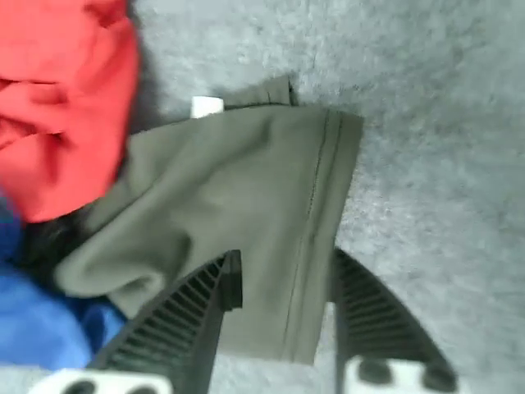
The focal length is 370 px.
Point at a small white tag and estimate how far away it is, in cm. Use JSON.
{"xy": [206, 106], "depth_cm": 19.2}
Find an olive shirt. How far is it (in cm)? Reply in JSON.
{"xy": [237, 189], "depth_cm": 19.5}
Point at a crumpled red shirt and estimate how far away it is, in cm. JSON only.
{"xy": [66, 90], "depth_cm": 18.1}
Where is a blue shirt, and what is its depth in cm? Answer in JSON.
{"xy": [34, 329], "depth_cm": 19.6}
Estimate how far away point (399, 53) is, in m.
0.19
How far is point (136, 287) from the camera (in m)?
0.21
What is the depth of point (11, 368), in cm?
25.0
